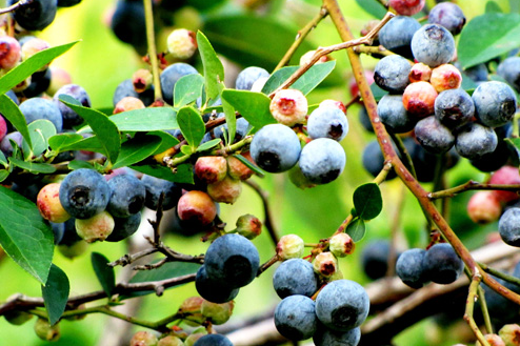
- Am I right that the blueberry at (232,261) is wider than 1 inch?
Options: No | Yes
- No
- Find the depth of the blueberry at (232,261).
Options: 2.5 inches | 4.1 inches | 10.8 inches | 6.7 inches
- 10.8 inches
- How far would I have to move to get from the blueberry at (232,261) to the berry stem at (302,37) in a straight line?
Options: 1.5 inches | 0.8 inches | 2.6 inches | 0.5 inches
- 2.6 inches
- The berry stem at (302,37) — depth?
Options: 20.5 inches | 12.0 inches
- 12.0 inches
